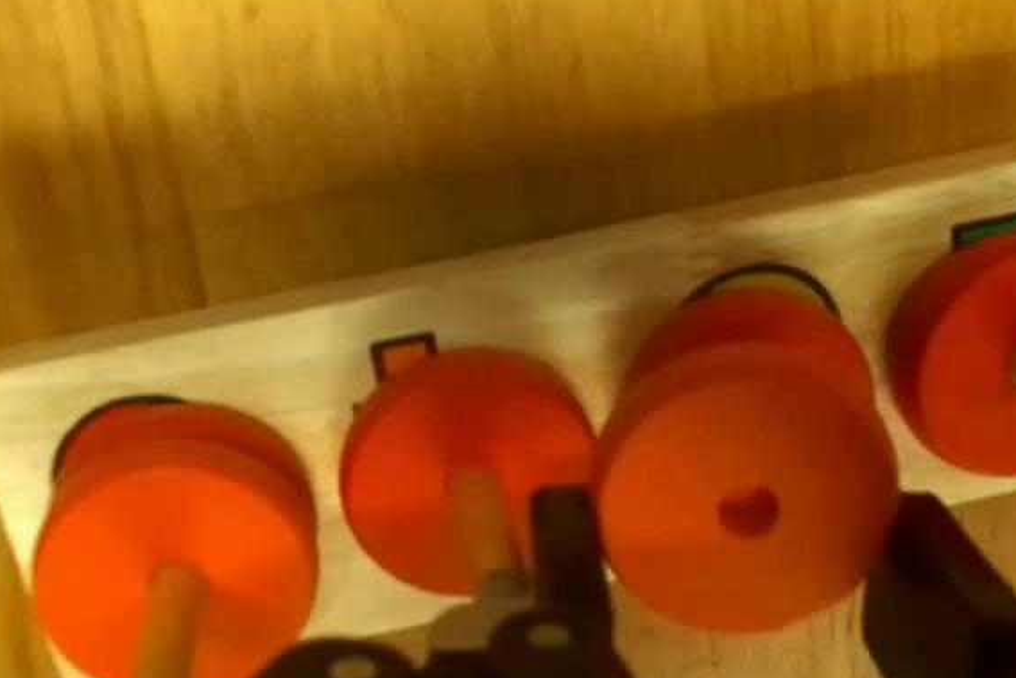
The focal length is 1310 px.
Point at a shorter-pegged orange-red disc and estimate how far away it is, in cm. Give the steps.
Pixel: (475, 411)
Opposite edges: (378, 564), (537, 361)
Size in the image = sqrt((537 - 378)**2 + (564 - 361)**2) = 258 px
True size ~ 3.5 cm
Distance = focal length * true size / size in the image = 1310 * 3.5 / 258 = 17.8 cm
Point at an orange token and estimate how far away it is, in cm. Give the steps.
Pixel: (181, 492)
Opposite edges: (40, 538), (315, 561)
Size in the image = sqrt((315 - 40)**2 + (561 - 538)**2) = 276 px
True size ~ 3.4 cm
Distance = focal length * true size / size in the image = 1310 * 3.4 / 276 = 16.1 cm
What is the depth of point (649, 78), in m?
0.185
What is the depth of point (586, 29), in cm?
18.1
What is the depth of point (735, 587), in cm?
16.0
